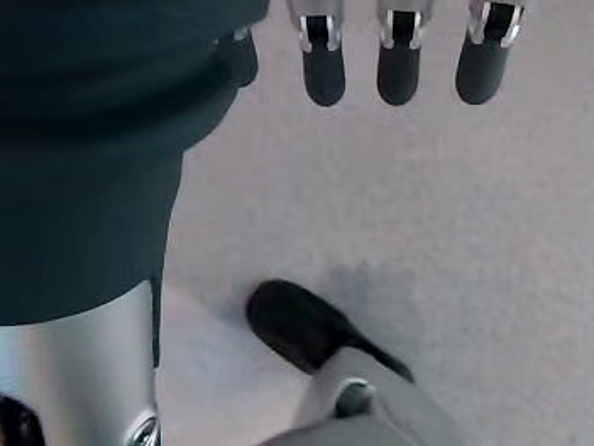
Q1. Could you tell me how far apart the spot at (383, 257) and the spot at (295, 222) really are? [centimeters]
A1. around 10.2 cm

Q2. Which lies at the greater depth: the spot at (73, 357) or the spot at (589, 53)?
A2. the spot at (589, 53)

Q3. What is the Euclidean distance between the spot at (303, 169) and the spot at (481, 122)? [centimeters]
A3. around 20.4 cm

